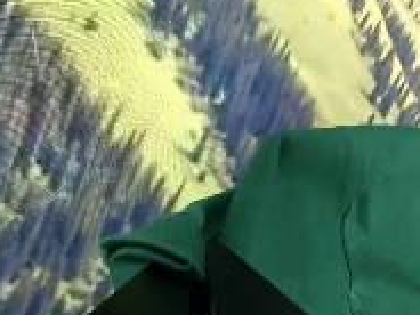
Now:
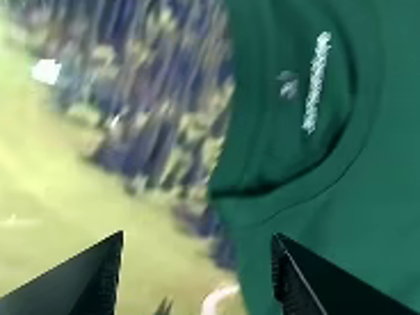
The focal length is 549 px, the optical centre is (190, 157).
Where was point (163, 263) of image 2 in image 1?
out of view
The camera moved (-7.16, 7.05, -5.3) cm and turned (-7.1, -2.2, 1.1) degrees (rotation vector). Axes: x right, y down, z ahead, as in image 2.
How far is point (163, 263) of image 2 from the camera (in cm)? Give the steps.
In image 1: out of view, so can't triangulate
Depth ~ 35.5 cm
